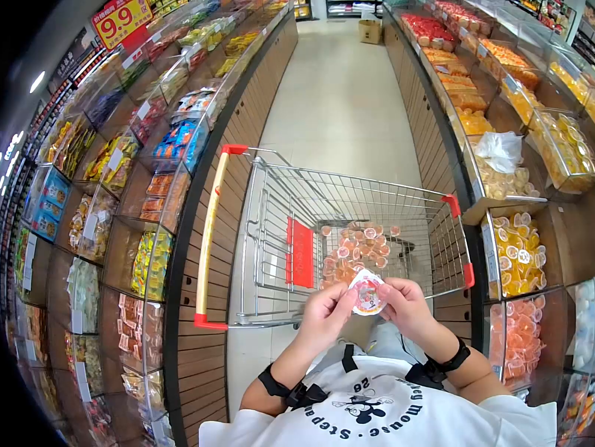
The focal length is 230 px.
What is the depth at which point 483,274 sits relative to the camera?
0.62 metres

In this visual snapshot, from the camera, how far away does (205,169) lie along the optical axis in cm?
113.1

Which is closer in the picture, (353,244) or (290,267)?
(290,267)

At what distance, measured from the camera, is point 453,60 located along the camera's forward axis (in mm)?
930

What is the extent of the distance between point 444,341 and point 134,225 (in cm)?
123.7

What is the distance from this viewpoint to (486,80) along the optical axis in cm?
69.9

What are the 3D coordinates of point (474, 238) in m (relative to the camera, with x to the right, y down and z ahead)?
(0.666, 0.063, 0.677)

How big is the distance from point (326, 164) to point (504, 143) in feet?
3.97

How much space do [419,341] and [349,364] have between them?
20.2 cm

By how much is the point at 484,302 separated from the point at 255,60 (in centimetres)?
214.7

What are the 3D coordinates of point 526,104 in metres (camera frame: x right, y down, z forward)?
(0.870, -0.474, 0.449)

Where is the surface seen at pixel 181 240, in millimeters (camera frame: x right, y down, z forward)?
(-542, 80, 962)

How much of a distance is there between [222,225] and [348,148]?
1057 millimetres

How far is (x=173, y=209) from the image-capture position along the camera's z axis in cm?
91.2

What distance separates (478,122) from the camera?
773 millimetres

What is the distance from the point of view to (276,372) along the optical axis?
268mm

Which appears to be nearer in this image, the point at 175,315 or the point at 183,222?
the point at 175,315

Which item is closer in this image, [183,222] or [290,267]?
[290,267]

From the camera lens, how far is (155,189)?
3.208ft

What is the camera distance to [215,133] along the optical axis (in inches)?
47.32

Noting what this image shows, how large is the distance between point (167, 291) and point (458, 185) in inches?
53.78
